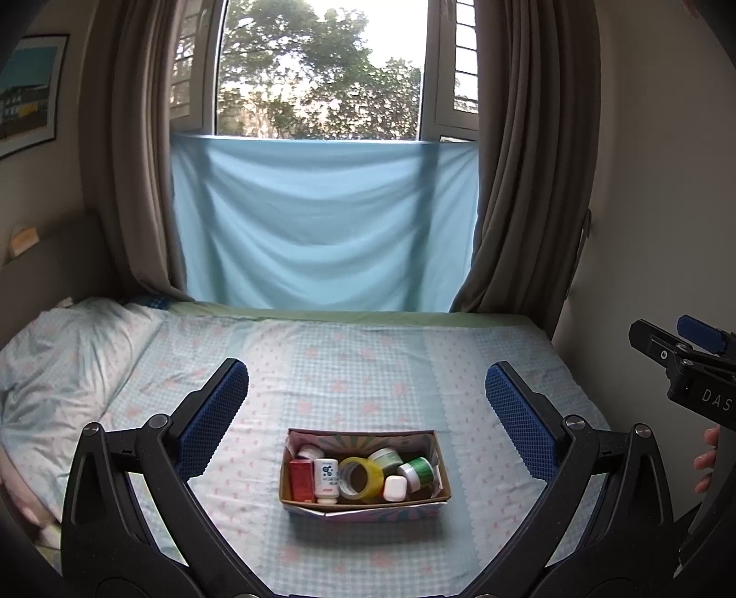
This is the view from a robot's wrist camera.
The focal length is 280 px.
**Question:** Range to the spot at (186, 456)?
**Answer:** Around 6.3 cm.

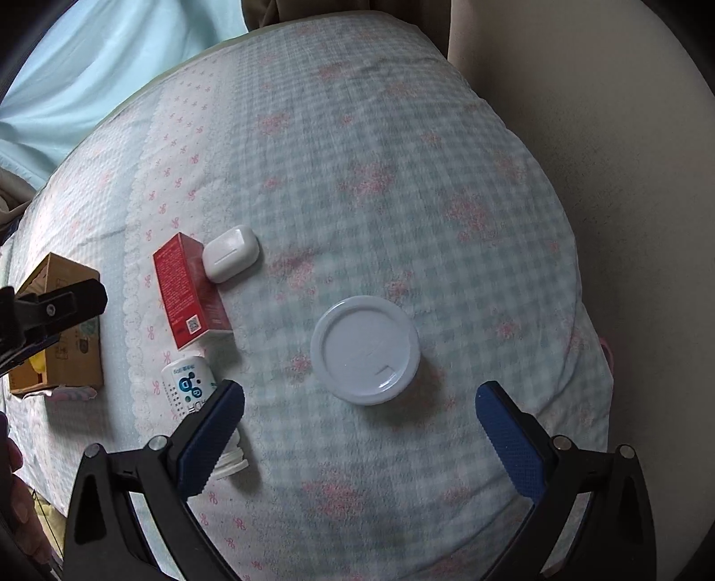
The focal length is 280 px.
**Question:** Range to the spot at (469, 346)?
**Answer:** Around 20.9 cm.

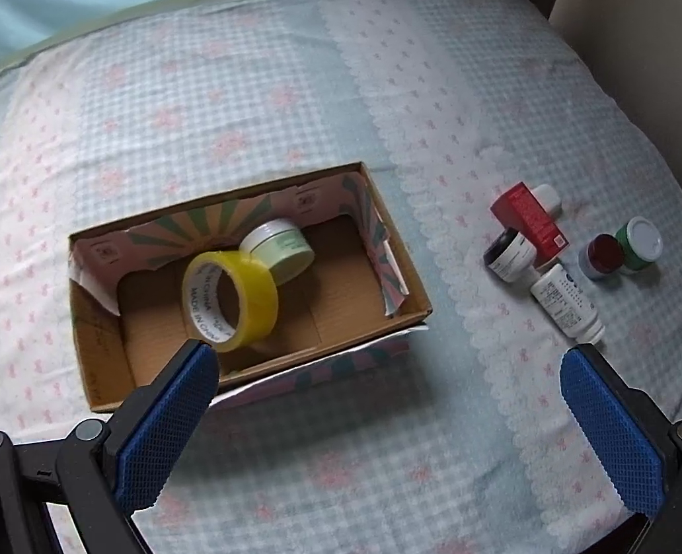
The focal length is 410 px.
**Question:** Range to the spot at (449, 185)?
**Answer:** Around 50.8 cm.

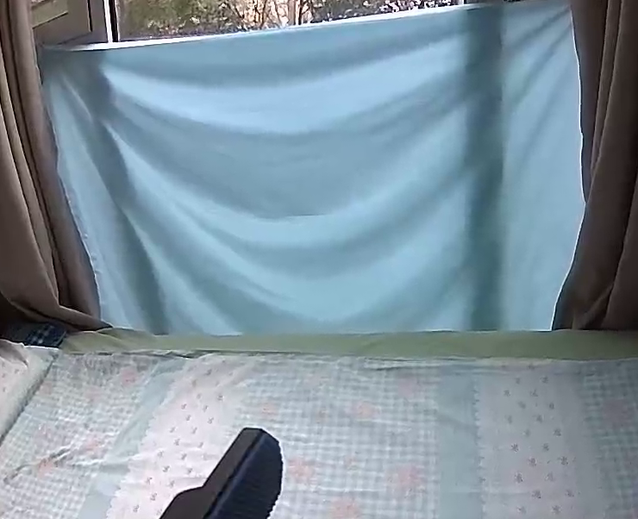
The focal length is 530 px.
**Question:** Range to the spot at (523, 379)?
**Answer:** Around 85.4 cm.

